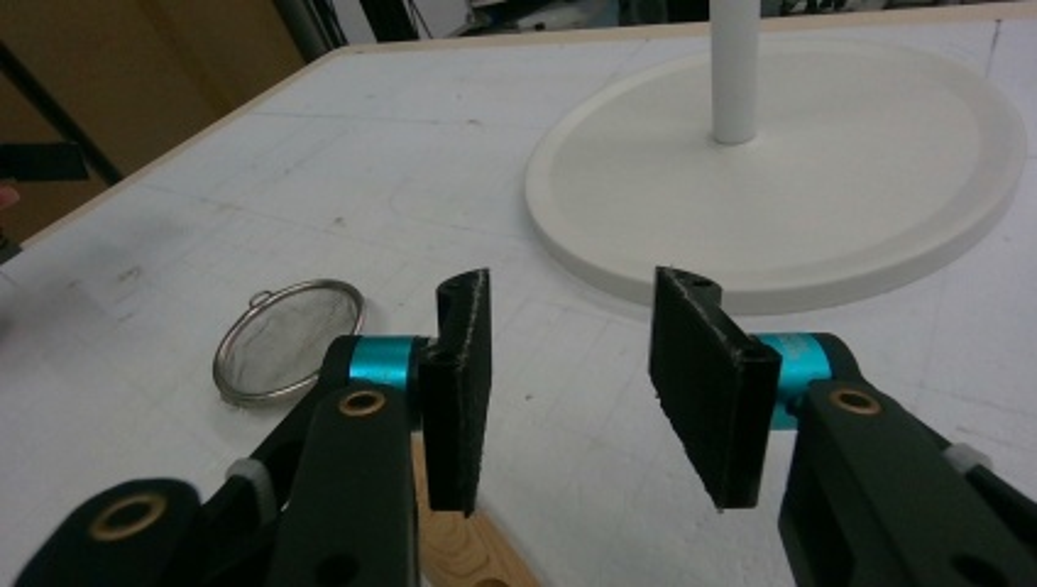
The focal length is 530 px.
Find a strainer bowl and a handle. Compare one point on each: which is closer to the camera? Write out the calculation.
Strainer bowl: pixel (287, 336), depth ≈ 25.7 cm
Handle: pixel (470, 551), depth ≈ 14.8 cm
Comparison: 14.8 < 25.7
Answer: handle
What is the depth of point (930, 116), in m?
0.224
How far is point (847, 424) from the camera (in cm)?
6.0
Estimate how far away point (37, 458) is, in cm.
24.3
